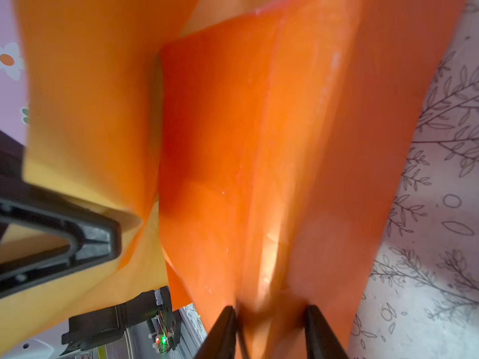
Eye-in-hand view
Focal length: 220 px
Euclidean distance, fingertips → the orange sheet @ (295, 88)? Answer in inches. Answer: The fingertips are 3.3 in from the orange sheet @ (295, 88).
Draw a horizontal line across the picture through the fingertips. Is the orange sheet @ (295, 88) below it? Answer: No.
